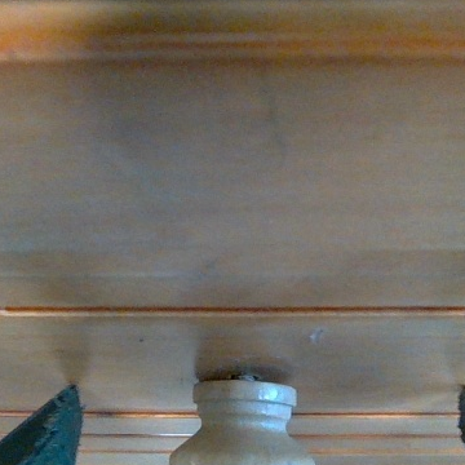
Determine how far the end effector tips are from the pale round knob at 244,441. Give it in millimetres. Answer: Approximately 14 mm.
